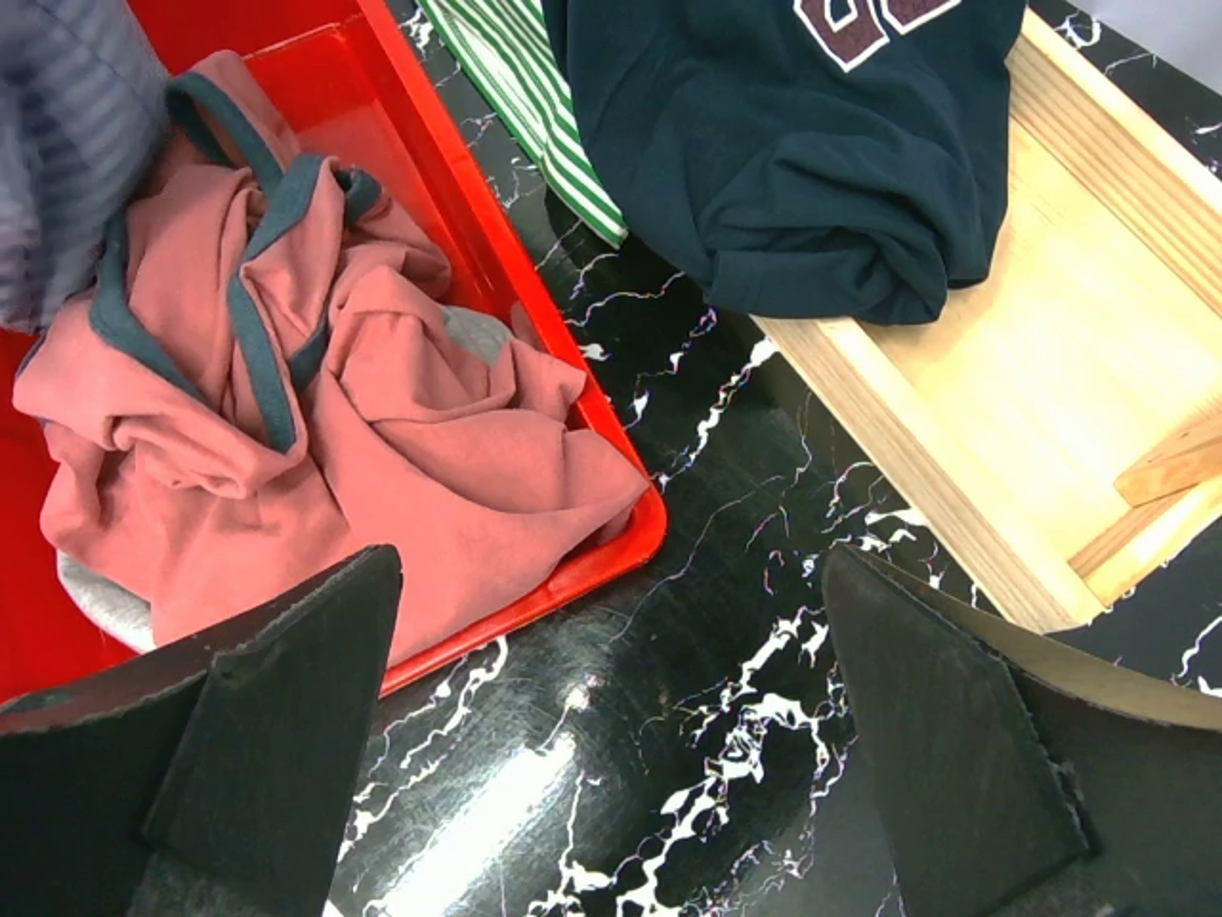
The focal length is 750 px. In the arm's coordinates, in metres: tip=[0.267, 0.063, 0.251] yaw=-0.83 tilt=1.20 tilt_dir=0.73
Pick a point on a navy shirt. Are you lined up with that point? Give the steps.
Navy shirt: pixel (804, 151)
Going straight down, the gripper lands at: (601, 659)
Offset right in the picture ≈ 0.090 m
Offset up in the picture ≈ 0.214 m
Picture right, in the arm's axes = (cos(yaw), sin(yaw)) = (cos(-0.83), sin(-0.83)) = (0.675, -0.738)
Picture up, in the arm's axes = (-sin(yaw), cos(yaw)) = (0.738, 0.675)
Move = offset right × picture right + offset up × picture up = 0.090 × (0.675, -0.738) + 0.214 × (0.738, 0.675) = (0.219, 0.078) m
New position = tip + move = (0.267, 0.063) + (0.219, 0.078) = (0.486, 0.141) m
Distance to move = √(0.219² + 0.078²) = 0.232 m
Lined up (within 0.02 m)? 0.232 ≥ 0.02, so no
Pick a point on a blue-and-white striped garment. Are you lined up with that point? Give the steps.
Blue-and-white striped garment: pixel (83, 77)
Going straight down, the gripper lands at: (601, 659)
Offset right in the picture ≈ -0.211 m
Offset up in the picture ≈ 0.215 m
Picture right, in the arm's axes = (cos(yaw), sin(yaw)) = (cos(-0.83), sin(-0.83)) = (0.675, -0.738)
Picture up, in the arm's axes = (-sin(yaw), cos(yaw)) = (0.738, 0.675)
Move = offset right × picture right + offset up × picture up = -0.211 × (0.675, -0.738) + 0.215 × (0.738, 0.675) = (0.016, 0.301) m
New position = tip + move = (0.267, 0.063) + (0.016, 0.301) = (0.283, 0.364) m
Distance to move = √(0.016² + 0.301²) = 0.301 m
Lined up (within 0.02 m)? 0.301 ≥ 0.02, so no
